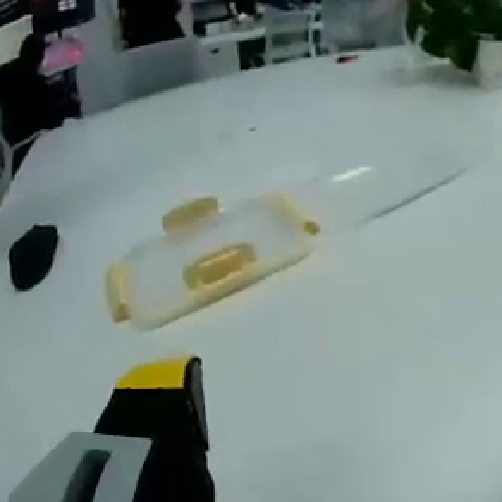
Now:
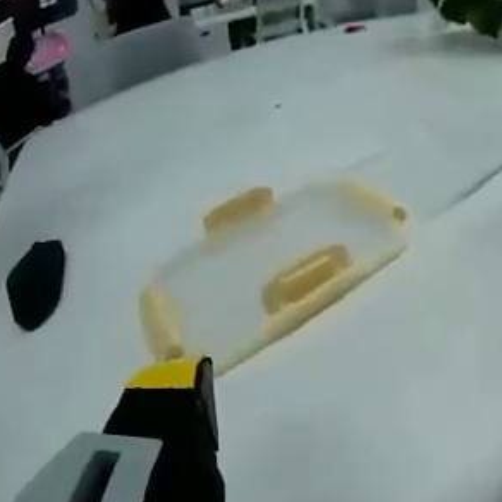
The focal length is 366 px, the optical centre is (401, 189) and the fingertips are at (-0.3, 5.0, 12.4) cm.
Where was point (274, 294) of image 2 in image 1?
[193, 274]
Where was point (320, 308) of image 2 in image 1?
[233, 290]
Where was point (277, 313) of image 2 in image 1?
[196, 289]
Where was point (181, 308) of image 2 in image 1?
[132, 283]
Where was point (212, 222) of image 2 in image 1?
[168, 221]
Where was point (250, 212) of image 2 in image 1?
[197, 216]
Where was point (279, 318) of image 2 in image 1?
[198, 293]
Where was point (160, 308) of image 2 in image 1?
[118, 283]
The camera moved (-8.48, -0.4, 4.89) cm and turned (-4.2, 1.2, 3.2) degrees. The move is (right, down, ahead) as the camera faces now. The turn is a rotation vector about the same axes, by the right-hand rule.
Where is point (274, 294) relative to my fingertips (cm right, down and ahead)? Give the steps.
Same point in image 1: (193, 274)
Lens distortion: too large to triangulate
Estimated depth ≈ 18.7 cm
Right of the camera ≈ -7.0 cm
Down from the camera ≈ 5.8 cm
Offset = (right, down, depth) - fingertips = (-7.0, 5.8, 18.7) - (-0.3, 5.0, 12.4) = (-6.7, 0.8, 6.3) cm
Would the fingertips close on that exact spot? no
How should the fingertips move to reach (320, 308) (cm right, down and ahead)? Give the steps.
Same point in image 1: (233, 290)
Lens distortion: too large to triangulate
Estimated depth ≈ 20.9 cm
Right of the camera ≈ -4.9 cm
Down from the camera ≈ 7.2 cm
Offset = (right, down, depth) - fingertips = (-4.9, 7.2, 20.9) - (-0.3, 5.0, 12.4) = (-4.6, 2.2, 8.5) cm
Would the fingertips close on that exact spot? no
